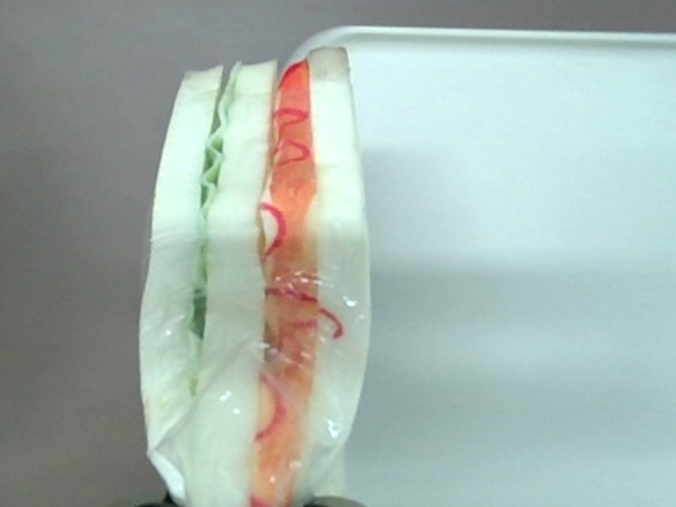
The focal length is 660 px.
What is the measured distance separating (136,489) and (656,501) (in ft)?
0.92

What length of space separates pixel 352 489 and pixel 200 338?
0.24 m

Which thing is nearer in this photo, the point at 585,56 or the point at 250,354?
the point at 250,354

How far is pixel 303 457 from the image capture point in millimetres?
124

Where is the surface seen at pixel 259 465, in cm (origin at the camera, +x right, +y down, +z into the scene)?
(-1.5, 4.0, 12.2)

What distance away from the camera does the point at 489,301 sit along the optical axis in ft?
1.10

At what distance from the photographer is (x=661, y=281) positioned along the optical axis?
33.8 centimetres

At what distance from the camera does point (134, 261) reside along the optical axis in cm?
32.8

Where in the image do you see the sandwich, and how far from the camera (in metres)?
(252, 350), 0.131 metres

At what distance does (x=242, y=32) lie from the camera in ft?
1.03

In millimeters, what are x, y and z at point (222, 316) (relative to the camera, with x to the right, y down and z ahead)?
(-24, 13, 134)

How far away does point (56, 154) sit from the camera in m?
0.32

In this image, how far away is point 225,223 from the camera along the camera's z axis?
0.470ft

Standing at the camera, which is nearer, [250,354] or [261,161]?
[250,354]

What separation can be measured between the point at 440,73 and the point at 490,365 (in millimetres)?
149

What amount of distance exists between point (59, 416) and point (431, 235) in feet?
0.71

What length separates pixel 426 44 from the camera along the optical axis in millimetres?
316

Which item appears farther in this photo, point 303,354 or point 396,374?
point 396,374
